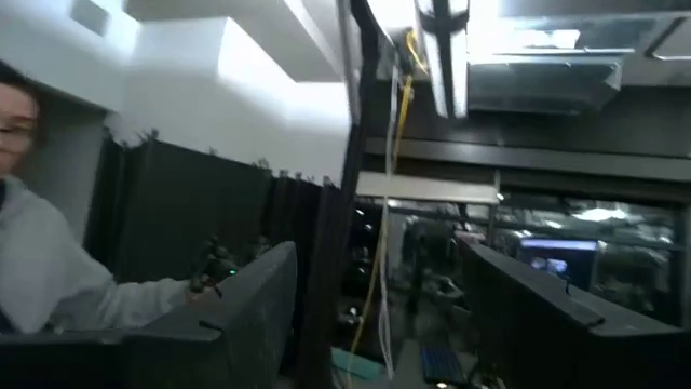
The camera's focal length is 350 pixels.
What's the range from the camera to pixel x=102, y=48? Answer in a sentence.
From the lens, pixel x=102, y=48 is about 2.01 m away.
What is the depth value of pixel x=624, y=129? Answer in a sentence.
Seen from the camera, pixel x=624, y=129 lies at a depth of 2.35 m.
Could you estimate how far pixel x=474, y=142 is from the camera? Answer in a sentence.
In camera coordinates, pixel x=474, y=142 has a depth of 2.76 m.
